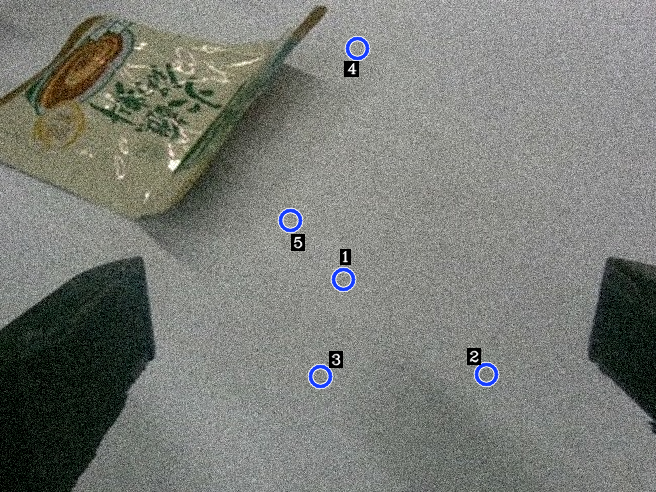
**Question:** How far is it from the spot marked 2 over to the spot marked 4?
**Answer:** 8 inches

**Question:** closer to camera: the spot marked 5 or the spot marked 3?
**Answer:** The spot marked 3

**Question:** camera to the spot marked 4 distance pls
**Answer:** 10 inches

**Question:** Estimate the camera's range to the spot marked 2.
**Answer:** 6 inches

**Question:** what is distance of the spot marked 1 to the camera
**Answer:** 7 inches

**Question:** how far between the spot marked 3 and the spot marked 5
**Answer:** 3 inches

